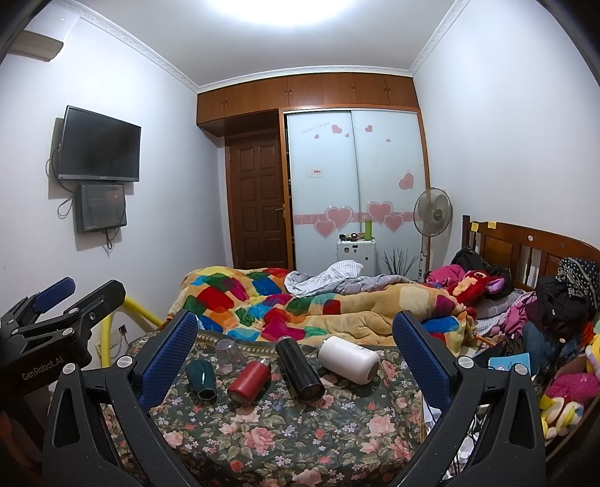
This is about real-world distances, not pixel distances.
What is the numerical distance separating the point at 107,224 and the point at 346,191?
6.781 feet

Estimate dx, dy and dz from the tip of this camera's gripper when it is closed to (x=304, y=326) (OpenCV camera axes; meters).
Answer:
(0.047, 0.273, 0.744)

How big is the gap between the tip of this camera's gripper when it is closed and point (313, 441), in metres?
0.358

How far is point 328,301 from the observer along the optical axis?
0.992 m

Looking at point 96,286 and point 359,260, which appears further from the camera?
point 359,260

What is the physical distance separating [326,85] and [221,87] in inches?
47.06

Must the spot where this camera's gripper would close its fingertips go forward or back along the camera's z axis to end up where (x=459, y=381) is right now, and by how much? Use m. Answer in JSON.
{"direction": "back", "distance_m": 0.072}

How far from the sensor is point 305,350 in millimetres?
674

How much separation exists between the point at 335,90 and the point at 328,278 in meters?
1.993

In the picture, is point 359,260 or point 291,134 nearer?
point 359,260

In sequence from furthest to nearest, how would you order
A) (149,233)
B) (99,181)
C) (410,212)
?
(410,212)
(149,233)
(99,181)

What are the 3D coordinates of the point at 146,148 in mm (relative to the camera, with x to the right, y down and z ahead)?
(-1174, -796, 1473)

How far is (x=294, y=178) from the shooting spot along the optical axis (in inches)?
89.83

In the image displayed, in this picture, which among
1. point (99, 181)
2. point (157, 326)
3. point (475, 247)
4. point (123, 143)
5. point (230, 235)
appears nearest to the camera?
point (99, 181)

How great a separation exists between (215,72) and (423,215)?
2.475 m

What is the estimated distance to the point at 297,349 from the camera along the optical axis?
0.517 meters

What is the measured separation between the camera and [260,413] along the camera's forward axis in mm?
384

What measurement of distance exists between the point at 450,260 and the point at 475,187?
2.436ft

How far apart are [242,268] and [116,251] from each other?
2.012 m

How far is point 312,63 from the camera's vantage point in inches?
73.24

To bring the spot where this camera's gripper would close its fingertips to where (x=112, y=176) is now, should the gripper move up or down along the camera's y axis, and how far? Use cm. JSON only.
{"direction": "up", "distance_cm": 48.6}

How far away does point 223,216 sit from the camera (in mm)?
3033

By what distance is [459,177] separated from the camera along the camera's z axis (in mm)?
1455

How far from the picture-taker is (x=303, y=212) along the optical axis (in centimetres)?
233.2

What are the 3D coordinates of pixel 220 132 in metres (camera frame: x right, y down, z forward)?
(-0.940, -1.505, 2.659)

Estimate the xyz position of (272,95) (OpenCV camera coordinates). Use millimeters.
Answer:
(-218, -1631, 2091)

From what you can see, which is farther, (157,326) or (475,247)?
(157,326)
